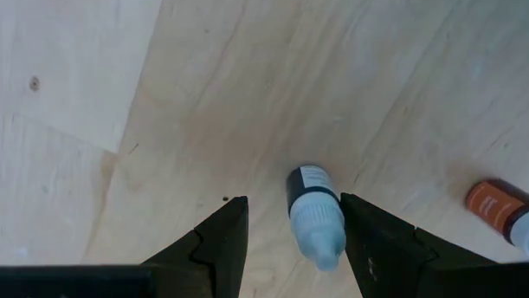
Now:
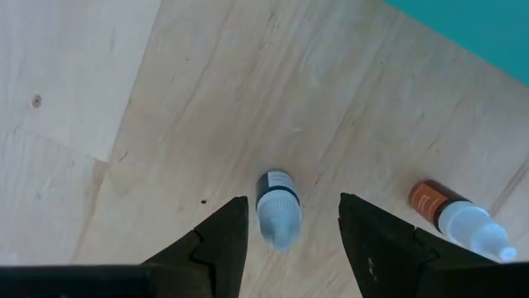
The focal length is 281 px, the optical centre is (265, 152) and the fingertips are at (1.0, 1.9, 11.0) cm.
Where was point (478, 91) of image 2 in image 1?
out of view
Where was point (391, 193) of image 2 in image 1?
[444, 193]
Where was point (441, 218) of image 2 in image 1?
[516, 228]
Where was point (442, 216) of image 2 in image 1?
[518, 225]
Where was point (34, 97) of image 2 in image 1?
[31, 79]
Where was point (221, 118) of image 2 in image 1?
[246, 103]
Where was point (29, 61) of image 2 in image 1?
[22, 35]
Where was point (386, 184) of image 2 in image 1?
[439, 183]
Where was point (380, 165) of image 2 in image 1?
[433, 160]
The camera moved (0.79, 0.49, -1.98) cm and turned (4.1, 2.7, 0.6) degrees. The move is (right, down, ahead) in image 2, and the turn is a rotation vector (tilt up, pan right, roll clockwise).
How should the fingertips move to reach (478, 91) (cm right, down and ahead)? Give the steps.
In image 1: out of view, so can't triangulate
Depth by eye ≈ 13.0 cm
Right of the camera ≈ 10.0 cm
Down from the camera ≈ -2.9 cm
From the fingertips = (right, down, depth) - fingertips = (10.0, -2.9, 13.0) - (1.0, 1.9, 11.0) = (9.0, -4.8, 2.0) cm
Between the fingers? no
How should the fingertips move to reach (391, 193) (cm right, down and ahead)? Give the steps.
In image 1: (444, 193)
Lens distortion: small
With the camera's turn undone = (444, 193) rotated by (-4.1, -2.7, -0.6) degrees = (429, 211)
Shift in x = 429 - 391 = 38 px
Pixels from centre = 429 - 265 = 164 px
Depth = (focal length * move right - pixels from centre * move ahead) / shift = (281 * 0.79 - 164 * (-1.98)) / 38 = (221.99 - (-324.72)) / 38 = 546.71 / 38 = 14.4 cm
Right of the camera = (x - centre x) * depth / focal length = (391 - 265) * 14.4 / 281 = 6.5 cm
Down from the camera = (y - centre y) * depth / focal length = (193 - 152) * 14.4 / 281 = 2.1 cm
From the fingertips = (right, down, depth) - fingertips = (6.5, 2.1, 14.4) - (1.0, 1.9, 11.0) = (5.5, 0.2, 3.4) cm
Between the fingers? no
